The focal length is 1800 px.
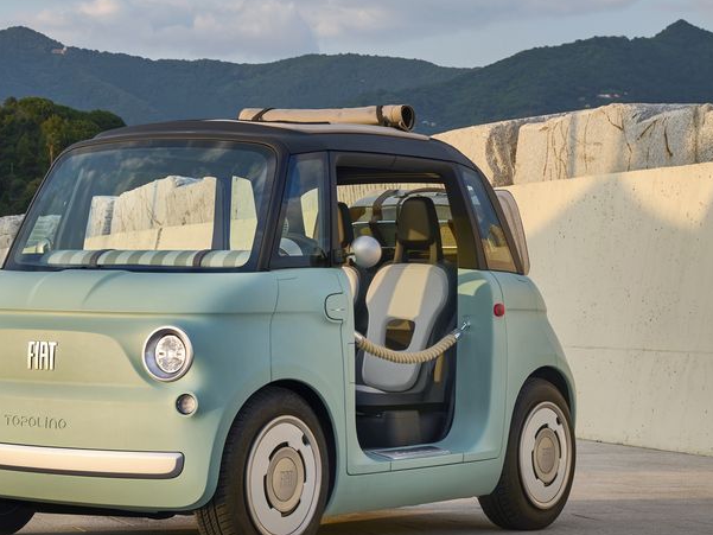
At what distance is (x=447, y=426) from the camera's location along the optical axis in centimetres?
806

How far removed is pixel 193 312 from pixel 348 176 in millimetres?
1337

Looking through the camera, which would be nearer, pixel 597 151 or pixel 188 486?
pixel 188 486

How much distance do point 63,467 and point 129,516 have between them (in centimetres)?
84

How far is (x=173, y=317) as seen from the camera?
6738 mm

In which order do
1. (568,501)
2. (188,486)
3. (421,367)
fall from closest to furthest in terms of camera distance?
1. (188,486)
2. (421,367)
3. (568,501)

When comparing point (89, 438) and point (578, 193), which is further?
point (578, 193)

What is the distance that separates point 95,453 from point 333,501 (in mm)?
1069

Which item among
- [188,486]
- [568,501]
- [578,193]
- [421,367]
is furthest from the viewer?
[578,193]

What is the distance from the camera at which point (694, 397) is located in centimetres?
1307

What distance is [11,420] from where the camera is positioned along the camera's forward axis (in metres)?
6.91

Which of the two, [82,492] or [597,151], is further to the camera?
[597,151]

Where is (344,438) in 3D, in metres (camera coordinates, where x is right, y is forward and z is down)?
(-0.05, 7.23, 0.68)

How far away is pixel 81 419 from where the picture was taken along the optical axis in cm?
674

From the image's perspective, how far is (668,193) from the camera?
1365 centimetres

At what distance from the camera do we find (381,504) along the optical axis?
7511 millimetres

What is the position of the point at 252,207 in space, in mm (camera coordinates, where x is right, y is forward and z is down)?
(-424, 7301, -246)

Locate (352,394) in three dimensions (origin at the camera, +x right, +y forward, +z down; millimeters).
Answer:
(-15, 7241, 509)

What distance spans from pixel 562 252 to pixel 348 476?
7877mm

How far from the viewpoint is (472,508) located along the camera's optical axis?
9525 mm

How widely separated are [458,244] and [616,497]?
236 centimetres

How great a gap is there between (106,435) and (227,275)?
2.62 feet

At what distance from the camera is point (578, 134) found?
1576 centimetres
